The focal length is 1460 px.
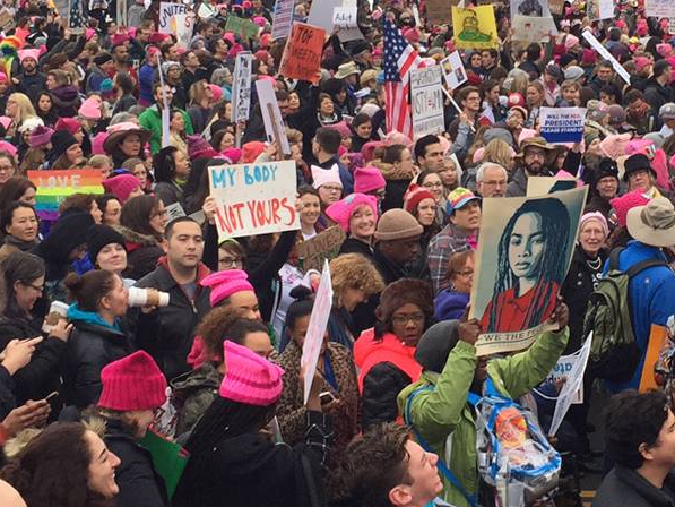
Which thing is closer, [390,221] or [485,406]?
[485,406]

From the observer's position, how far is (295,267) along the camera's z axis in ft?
27.0

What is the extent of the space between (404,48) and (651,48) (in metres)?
8.94

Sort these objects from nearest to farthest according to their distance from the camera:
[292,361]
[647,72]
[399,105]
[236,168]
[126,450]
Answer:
1. [126,450]
2. [292,361]
3. [236,168]
4. [399,105]
5. [647,72]

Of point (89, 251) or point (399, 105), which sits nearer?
point (89, 251)

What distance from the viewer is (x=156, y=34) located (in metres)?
24.3

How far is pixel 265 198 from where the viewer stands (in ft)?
26.6

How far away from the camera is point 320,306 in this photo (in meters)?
5.43

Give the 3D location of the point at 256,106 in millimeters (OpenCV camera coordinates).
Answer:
(-787, -1441, 14658)

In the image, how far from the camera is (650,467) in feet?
14.7

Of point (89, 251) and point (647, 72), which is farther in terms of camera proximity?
point (647, 72)

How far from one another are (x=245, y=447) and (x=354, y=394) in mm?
928

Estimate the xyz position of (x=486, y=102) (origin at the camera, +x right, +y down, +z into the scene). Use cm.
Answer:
(174, -176, 1701)

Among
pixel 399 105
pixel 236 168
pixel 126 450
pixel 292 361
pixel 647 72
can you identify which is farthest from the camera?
pixel 647 72

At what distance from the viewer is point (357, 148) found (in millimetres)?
14569

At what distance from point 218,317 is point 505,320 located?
44.3 inches

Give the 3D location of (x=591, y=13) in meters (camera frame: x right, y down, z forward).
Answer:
(6.16, -5.83, 35.15)

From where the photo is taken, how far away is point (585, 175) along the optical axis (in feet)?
38.3

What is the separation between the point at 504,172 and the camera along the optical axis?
9.71 m

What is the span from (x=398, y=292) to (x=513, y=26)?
17.6 meters

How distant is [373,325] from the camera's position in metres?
6.82

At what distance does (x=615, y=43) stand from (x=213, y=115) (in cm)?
1172

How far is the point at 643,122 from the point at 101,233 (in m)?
7.71
